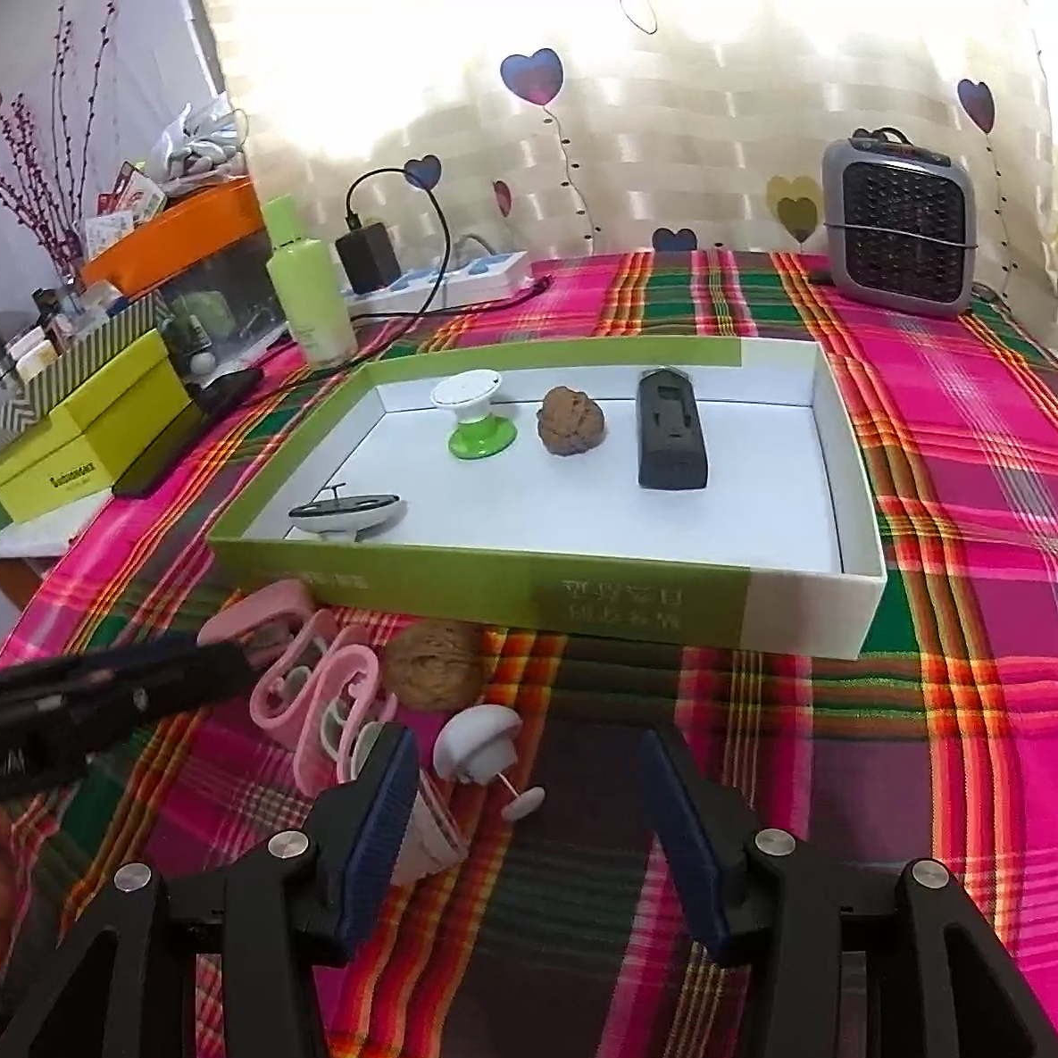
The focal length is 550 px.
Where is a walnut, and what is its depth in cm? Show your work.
Position in the image: (571, 422)
Edge pixels: (538, 422), (605, 419)
Size in pixels = √((605 - 538)² + (422 - 419)²) = 67 px
Actual size ≈ 2.8 cm
Distance = focal length × actual size / size in pixels = 550 × 2.8 / 67 = 23.0 cm
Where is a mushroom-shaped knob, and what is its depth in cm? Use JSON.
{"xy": [473, 744], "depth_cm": 13.0}
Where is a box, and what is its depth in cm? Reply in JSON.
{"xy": [618, 608], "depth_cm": 15.4}
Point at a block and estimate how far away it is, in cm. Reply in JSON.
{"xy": [670, 431], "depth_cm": 19.8}
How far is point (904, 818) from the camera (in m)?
0.11
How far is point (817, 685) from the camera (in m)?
0.14
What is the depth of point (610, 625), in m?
0.16
